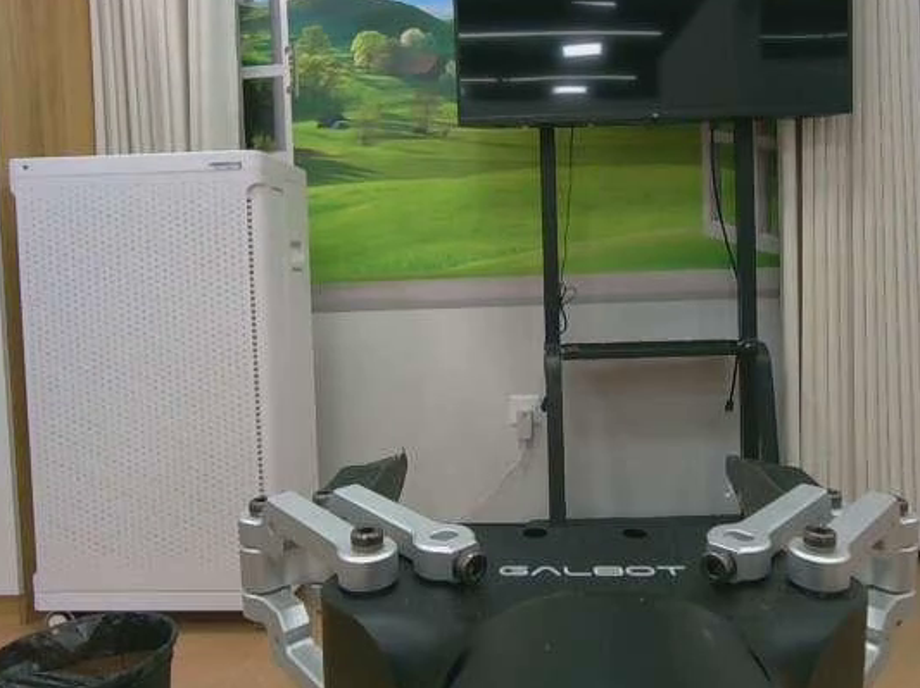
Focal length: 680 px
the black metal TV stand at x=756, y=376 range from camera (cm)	166.9
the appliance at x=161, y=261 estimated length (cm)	99.1
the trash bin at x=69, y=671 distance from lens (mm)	995
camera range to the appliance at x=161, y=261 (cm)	144.1
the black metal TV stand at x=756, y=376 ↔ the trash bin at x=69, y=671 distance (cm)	146.0
